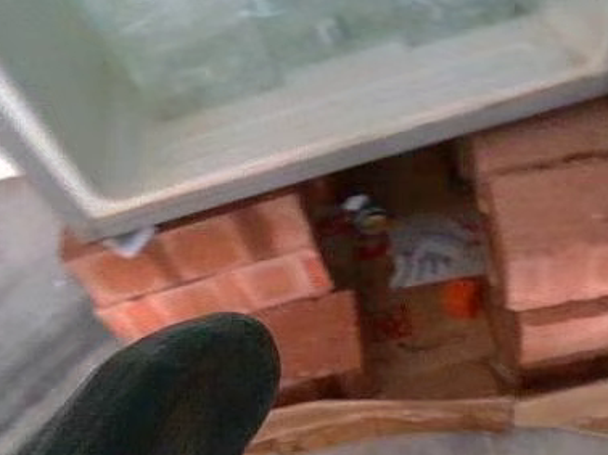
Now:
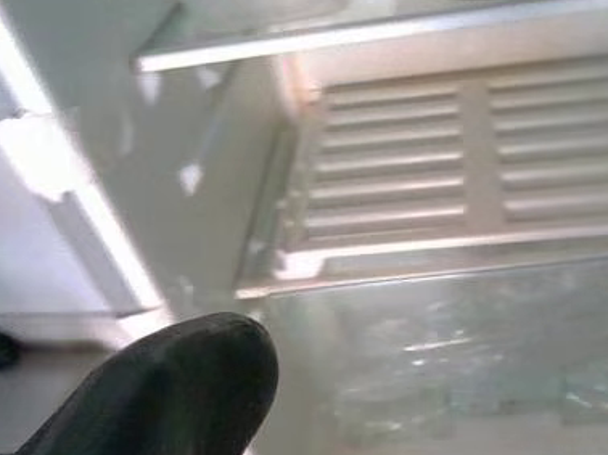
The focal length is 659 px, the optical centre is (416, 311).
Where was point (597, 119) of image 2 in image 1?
out of view
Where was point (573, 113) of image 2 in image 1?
out of view
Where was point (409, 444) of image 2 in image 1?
[233, 104]
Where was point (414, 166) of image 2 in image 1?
out of view
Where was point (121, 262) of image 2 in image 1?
out of view
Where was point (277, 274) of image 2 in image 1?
out of view
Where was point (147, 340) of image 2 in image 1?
on the gripper
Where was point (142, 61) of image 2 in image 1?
out of view
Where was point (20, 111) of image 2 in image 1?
out of view
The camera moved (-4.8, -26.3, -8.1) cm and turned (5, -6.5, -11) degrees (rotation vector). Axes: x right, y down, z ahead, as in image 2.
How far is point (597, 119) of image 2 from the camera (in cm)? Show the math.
In image 1: out of view, so can't triangulate
Estimated depth ≈ 51.9 cm
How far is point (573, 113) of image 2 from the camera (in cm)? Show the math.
In image 1: out of view, so can't triangulate
Estimated depth ≈ 53.1 cm
